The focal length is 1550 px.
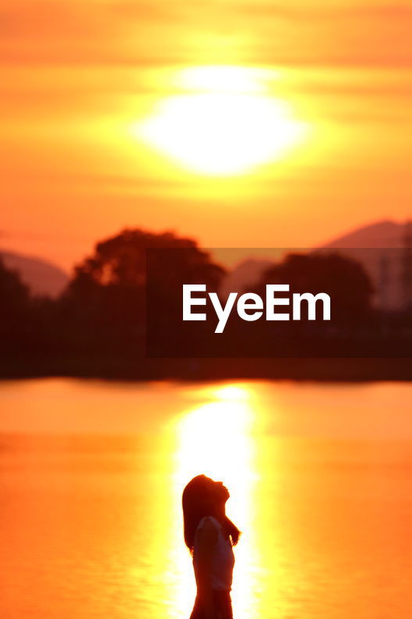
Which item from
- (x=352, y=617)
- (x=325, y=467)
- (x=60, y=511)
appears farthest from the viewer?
(x=325, y=467)

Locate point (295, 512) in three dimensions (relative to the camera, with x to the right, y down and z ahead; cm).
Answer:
(227, 515, 3935)

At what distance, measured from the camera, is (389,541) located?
1330 inches

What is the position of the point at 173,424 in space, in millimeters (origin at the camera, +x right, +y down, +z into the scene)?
(-1614, 5680, 76780)

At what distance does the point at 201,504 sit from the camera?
10.9 metres

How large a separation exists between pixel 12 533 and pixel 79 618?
10.9 m

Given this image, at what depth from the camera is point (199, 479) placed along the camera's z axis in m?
10.9

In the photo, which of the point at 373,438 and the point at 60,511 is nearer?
the point at 60,511

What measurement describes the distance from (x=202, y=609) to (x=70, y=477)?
37152 mm

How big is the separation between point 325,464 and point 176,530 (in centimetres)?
2039

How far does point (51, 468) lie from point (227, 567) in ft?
131

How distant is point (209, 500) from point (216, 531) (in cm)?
22

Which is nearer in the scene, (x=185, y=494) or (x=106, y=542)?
(x=185, y=494)

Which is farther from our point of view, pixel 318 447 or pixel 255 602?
pixel 318 447

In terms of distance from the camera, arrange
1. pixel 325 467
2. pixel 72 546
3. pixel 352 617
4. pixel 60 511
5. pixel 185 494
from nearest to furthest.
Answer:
pixel 185 494 < pixel 352 617 < pixel 72 546 < pixel 60 511 < pixel 325 467

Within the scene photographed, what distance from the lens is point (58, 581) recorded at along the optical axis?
2666cm

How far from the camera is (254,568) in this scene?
28.8 metres

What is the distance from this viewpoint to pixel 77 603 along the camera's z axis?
80.2 feet

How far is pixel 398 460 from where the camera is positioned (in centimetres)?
5683

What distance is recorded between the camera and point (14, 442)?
62241 mm

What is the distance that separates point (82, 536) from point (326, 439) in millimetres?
35314

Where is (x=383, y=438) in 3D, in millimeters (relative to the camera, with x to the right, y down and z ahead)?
(7872, 5719, 68660)

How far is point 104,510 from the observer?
128 ft
